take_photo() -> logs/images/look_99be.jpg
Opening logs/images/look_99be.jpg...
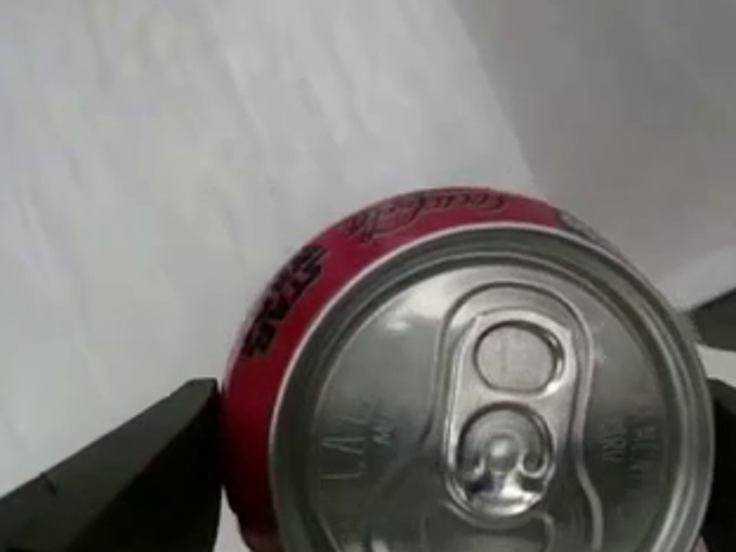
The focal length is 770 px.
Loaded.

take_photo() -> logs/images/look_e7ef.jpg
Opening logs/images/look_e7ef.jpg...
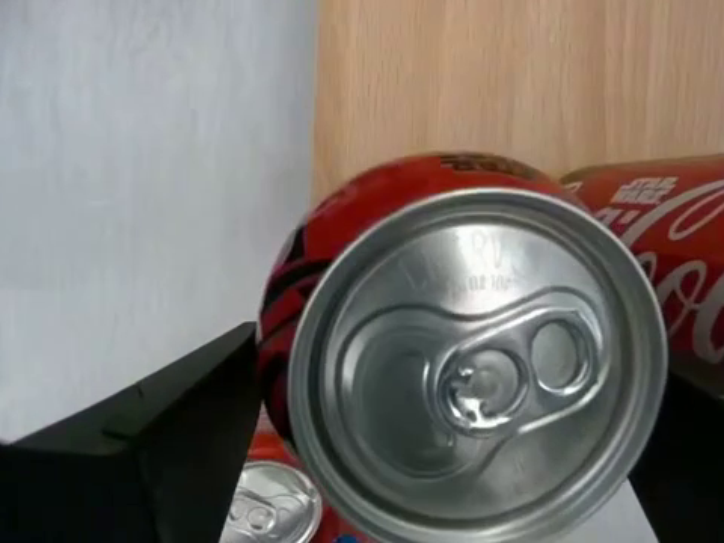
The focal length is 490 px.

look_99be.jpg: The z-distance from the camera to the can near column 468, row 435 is 0.090 meters.
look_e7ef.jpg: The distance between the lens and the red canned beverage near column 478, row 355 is 0.073 meters.
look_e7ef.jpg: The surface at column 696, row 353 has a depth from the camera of 0.088 meters.
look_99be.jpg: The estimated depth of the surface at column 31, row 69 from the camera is 0.224 meters.
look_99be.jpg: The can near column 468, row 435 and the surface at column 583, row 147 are 0.141 meters apart.
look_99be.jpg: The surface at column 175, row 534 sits 0.081 meters from the camera.
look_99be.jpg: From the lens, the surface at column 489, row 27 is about 0.213 meters away.
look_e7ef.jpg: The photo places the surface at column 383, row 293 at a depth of 0.073 meters.
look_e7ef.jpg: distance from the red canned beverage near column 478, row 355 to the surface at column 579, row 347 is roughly 0.016 meters
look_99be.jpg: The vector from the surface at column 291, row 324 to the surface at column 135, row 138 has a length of 0.146 meters.
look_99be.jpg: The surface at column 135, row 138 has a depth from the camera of 0.221 meters.
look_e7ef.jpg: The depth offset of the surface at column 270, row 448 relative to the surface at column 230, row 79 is -0.077 meters.
